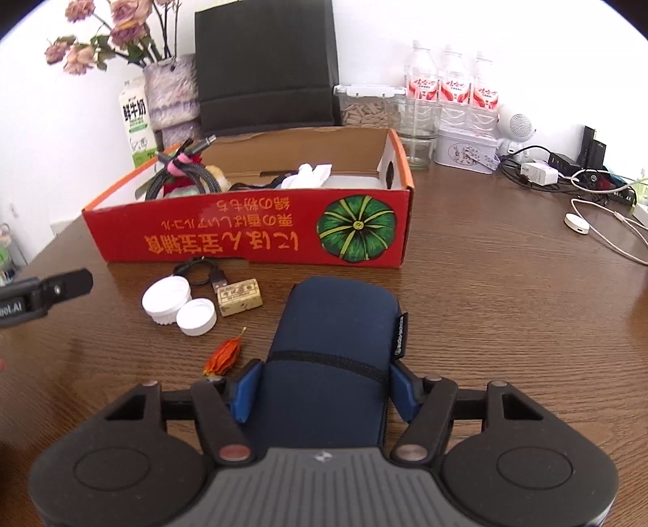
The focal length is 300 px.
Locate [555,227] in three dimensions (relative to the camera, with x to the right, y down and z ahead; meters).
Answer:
(0.299, -0.085, 0.299)

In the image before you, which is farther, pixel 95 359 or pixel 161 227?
pixel 161 227

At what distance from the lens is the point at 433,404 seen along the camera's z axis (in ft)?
0.25

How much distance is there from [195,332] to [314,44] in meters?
0.46

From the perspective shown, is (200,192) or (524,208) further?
(524,208)

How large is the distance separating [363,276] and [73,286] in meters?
0.22

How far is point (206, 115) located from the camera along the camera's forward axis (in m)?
0.47

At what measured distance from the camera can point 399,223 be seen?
0.21 m

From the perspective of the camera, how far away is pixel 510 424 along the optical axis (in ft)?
0.19

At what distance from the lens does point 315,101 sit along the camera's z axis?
430mm

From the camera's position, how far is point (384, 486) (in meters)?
0.04

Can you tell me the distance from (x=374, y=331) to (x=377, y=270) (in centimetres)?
11.8

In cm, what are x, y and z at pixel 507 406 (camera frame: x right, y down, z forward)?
(5.6, 3.5, 7.5)

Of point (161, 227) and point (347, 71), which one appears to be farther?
point (347, 71)

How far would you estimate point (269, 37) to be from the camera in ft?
1.18

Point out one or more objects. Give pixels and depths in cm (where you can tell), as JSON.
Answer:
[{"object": "navy pouch", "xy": [336, 324], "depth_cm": 13.4}, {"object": "tan block", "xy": [240, 297], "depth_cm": 21.0}, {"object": "small black cable", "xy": [203, 273]}, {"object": "red box", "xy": [251, 239], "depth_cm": 24.0}, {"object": "orange scrap", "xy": [225, 357], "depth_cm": 17.5}, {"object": "wooden table", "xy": [506, 304], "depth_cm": 20.8}]

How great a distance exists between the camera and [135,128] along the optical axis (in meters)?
0.50

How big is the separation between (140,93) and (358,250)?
620 mm
